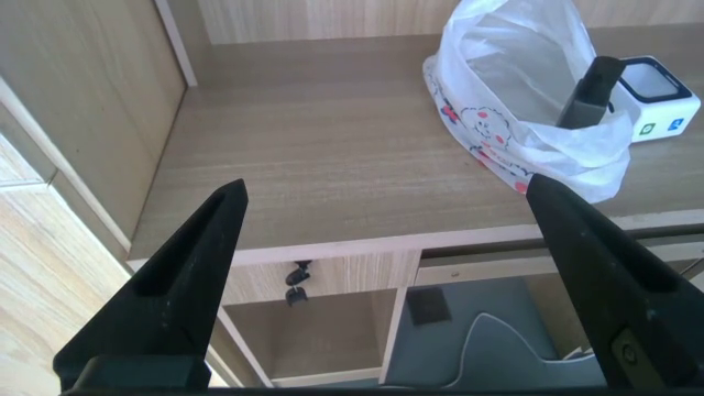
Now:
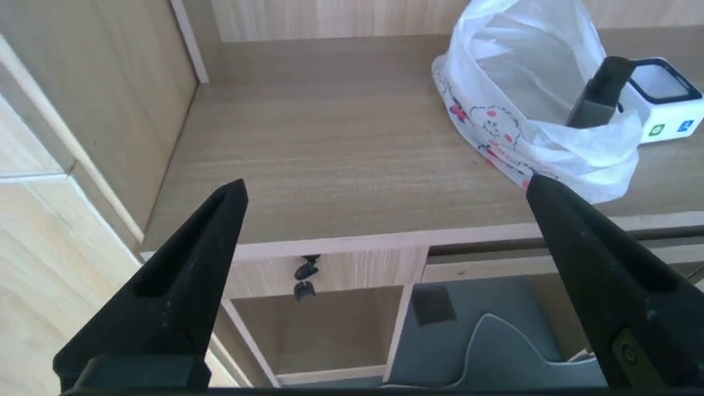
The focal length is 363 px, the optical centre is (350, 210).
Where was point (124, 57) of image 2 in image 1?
[108, 61]
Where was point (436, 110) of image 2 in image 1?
[428, 111]
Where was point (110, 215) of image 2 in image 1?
[95, 223]
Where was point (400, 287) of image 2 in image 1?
[394, 290]
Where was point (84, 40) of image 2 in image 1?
[63, 44]
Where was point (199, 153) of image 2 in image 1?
[188, 158]
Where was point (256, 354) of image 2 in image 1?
[250, 360]
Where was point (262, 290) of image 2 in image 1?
[254, 296]
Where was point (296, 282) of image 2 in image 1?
[287, 287]
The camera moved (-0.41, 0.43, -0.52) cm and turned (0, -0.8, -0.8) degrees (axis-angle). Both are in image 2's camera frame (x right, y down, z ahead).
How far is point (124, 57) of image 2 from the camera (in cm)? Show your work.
In image 1: (108, 61)
Lens distortion: small
With the camera's turn undone = (108, 61) rotated by (0, 0.8, 0.8) degrees = (117, 59)
Shift in x = 117 - 124 = -7 px, too small to triangulate
Depth: about 35.3 cm
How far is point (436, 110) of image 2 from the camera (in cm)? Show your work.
In image 1: (428, 111)
Lens distortion: small
With the camera's turn undone = (428, 111) rotated by (0, 0.8, 0.8) degrees = (435, 112)
Shift in y = 112 - 110 = 2 px, too small to triangulate
Depth: about 51.0 cm
